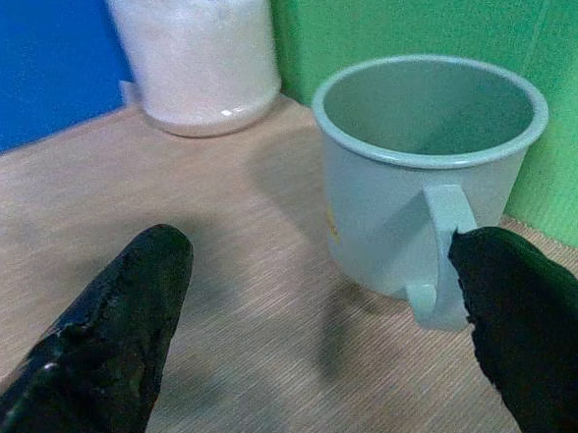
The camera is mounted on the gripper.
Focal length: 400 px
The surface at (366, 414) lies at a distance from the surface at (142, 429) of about 10.0 centimeters.
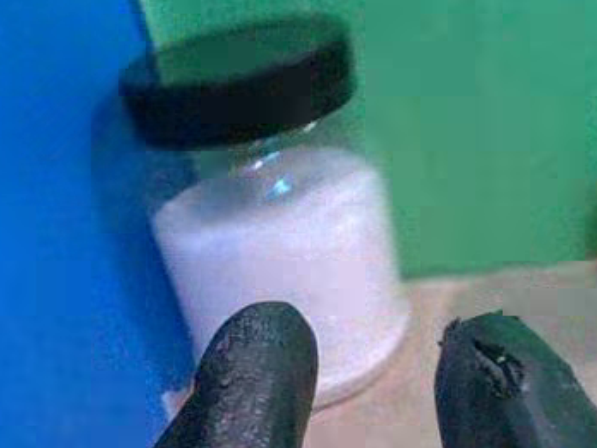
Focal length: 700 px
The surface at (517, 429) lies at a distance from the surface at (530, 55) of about 29.9 centimeters.
